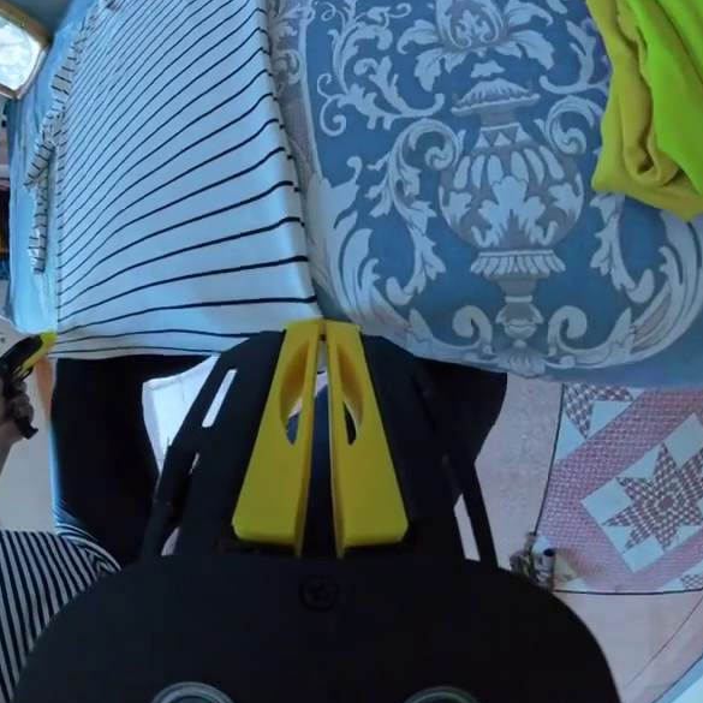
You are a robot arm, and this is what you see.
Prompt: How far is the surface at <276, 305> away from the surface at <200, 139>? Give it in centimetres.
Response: 21.8 centimeters

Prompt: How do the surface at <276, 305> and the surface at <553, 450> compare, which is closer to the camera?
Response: the surface at <276, 305>

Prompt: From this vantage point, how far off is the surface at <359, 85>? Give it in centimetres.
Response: 22.0 centimeters

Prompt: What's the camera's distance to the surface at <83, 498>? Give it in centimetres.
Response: 48.5 centimeters

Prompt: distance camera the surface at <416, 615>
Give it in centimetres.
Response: 4.5 centimeters

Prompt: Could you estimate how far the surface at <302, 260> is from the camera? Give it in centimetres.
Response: 27.7 centimeters

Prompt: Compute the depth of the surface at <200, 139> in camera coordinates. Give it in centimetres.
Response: 30.8 centimeters

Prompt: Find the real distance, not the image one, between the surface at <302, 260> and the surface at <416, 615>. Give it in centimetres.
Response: 26.6 centimeters

